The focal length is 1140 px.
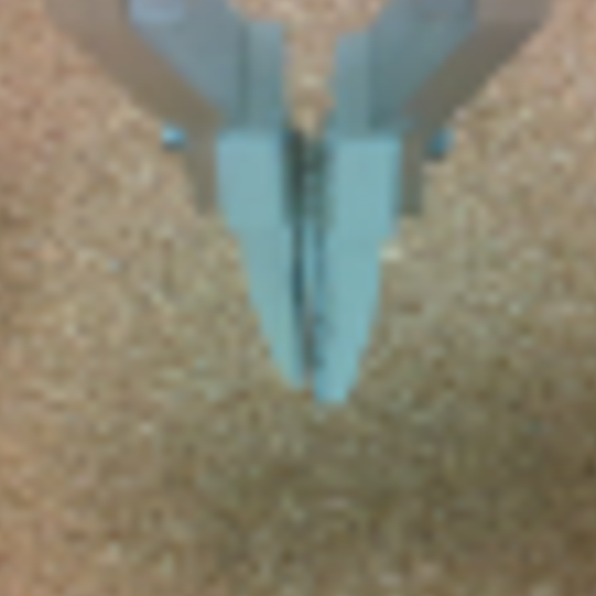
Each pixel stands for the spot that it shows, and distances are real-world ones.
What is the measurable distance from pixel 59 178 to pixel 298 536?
0.409 ft

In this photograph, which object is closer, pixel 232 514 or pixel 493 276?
pixel 232 514

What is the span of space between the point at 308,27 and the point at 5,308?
12.1 cm

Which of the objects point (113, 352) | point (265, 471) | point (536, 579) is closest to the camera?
point (536, 579)

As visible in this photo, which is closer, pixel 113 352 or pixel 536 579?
pixel 536 579

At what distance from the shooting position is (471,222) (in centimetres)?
29.8

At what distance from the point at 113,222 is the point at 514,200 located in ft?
0.352

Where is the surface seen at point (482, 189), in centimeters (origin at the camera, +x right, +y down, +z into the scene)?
(4.9, -2.9, 30.3)

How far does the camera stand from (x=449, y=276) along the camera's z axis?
29.0 cm

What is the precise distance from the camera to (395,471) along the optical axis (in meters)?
0.264

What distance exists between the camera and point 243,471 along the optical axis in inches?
10.55

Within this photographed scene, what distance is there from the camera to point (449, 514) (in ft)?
0.844

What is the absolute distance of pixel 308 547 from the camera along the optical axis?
10.10 inches

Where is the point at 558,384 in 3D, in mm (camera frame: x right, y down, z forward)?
(62, 21, 271)

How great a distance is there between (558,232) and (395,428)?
0.069 metres

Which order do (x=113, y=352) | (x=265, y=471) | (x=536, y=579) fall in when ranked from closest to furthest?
(x=536, y=579), (x=265, y=471), (x=113, y=352)

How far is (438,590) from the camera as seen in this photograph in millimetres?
248

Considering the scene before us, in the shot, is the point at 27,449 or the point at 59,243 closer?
the point at 27,449

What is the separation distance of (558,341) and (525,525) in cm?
4.9

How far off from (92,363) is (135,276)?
27mm

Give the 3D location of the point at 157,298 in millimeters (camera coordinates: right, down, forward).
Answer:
(-36, 0, 295)

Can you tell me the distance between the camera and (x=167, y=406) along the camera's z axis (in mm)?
279

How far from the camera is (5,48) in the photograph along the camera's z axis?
1.132 feet
